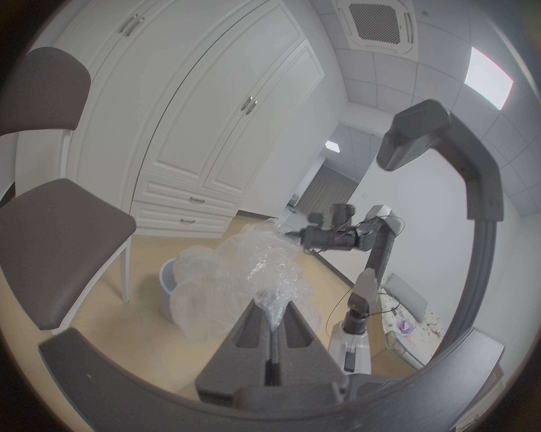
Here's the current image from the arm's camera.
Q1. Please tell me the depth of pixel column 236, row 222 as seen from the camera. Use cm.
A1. That's 188.5 cm.

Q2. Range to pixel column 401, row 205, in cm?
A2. That's 167.2 cm.

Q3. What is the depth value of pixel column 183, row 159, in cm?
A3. 71.9 cm, roughly.

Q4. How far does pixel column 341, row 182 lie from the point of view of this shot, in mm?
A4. Estimated at 6064 mm.

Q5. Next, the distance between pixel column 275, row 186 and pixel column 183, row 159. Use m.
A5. Straight line: 1.695 m.

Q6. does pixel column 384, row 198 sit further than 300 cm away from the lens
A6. no

